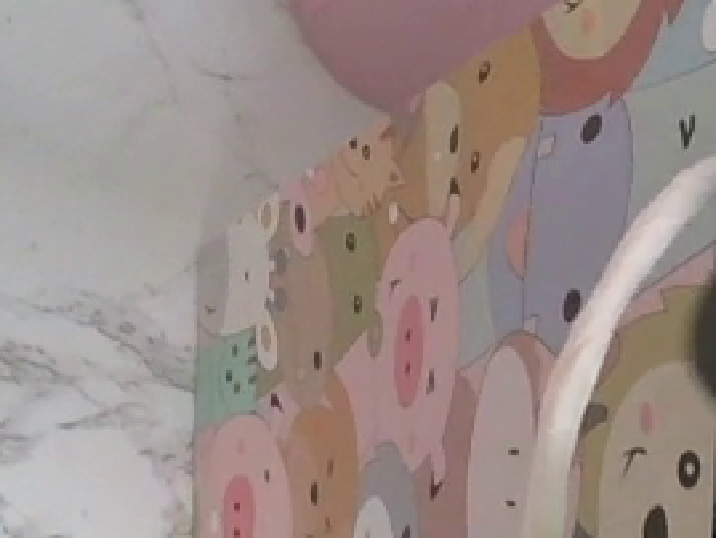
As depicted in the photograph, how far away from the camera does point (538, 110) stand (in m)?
0.202

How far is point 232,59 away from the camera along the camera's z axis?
1.405 feet

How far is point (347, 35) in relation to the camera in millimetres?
431

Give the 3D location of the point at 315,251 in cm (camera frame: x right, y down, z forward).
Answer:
(-1.1, -0.5, 30.5)

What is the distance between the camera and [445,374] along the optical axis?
22.9 centimetres

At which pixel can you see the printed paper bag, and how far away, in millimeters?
(395, 406), 251 millimeters

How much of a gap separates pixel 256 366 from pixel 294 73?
14.9cm

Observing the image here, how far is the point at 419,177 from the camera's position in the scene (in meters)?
0.249

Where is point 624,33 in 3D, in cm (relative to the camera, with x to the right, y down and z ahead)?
(4.6, -4.1, 18.0)

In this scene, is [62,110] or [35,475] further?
[62,110]

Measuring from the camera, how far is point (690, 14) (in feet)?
0.540

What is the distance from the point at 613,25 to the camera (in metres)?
0.183

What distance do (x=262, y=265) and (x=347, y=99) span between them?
5.16 inches

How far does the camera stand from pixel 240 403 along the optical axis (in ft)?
1.155

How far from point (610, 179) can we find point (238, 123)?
26.4 cm

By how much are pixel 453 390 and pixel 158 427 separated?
0.593ft

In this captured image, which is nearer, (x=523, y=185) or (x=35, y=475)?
(x=523, y=185)

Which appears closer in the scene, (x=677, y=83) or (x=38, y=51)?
(x=677, y=83)
